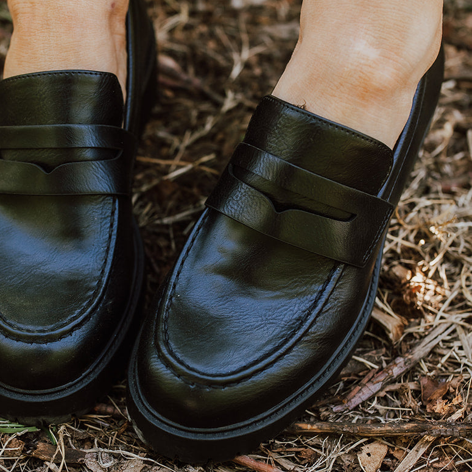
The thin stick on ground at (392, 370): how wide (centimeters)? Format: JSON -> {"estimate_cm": 0.9}
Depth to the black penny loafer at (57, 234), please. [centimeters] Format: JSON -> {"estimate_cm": 48.6}
